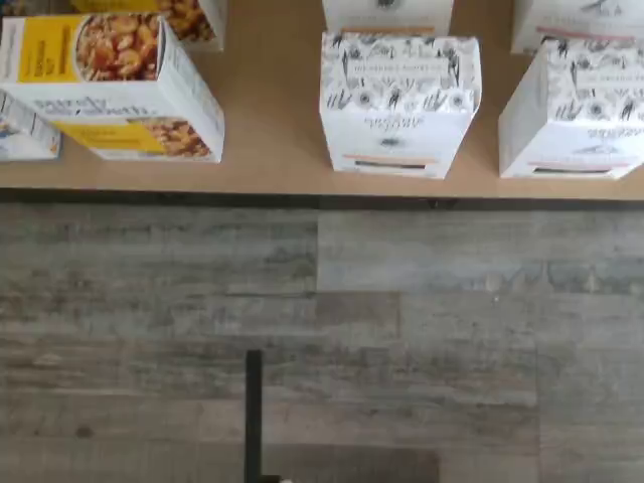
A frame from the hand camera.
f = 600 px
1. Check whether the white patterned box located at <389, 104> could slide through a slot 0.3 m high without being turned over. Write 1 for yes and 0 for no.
1
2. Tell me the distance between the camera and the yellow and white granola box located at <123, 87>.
0.474 m.
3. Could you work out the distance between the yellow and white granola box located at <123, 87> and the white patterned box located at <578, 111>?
0.349 m.
